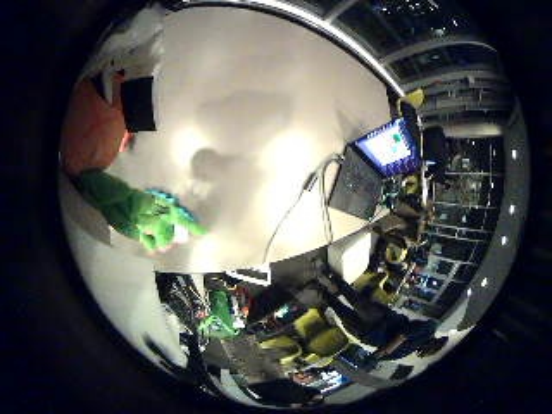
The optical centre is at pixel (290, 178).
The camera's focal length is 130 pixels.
**Question:** camera to point column 292, row 64 distance pls
[meters]
**Answer:** 0.366

**Question:** i need the depth for point column 211, row 119
[meters]
**Answer:** 0.268

**Question:** Between point column 390, row 180 and point column 340, row 180, what's closest to the camera?
**Answer:** point column 340, row 180

**Question:** What depth does the camera see point column 282, row 137 at, in meters?
**Answer:** 0.361

**Question:** Estimate depth: point column 307, row 204. [meters]
**Answer:** 0.412

**Question:** Work out how far point column 261, row 81 is from the camera's viewpoint. [meters]
**Answer:** 0.322

